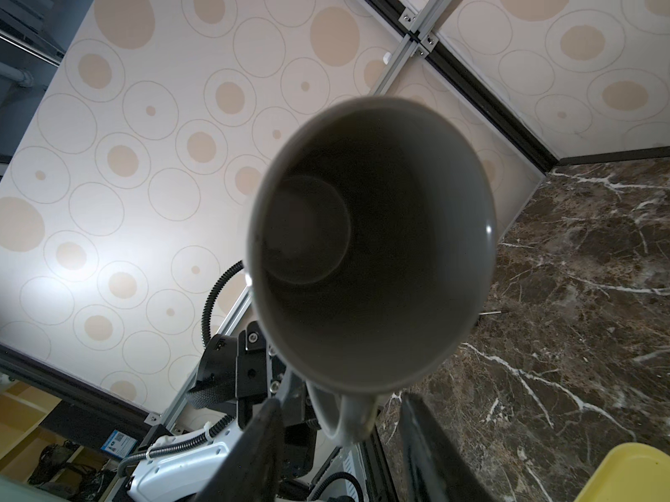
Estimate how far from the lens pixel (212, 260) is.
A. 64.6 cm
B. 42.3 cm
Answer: A.
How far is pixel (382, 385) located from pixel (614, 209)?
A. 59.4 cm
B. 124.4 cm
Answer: A.
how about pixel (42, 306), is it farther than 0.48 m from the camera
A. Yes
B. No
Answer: A.
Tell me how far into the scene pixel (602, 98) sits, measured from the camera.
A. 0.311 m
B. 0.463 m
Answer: B.
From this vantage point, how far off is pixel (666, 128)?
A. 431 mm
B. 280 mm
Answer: A.
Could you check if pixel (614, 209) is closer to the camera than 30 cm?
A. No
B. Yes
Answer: A.
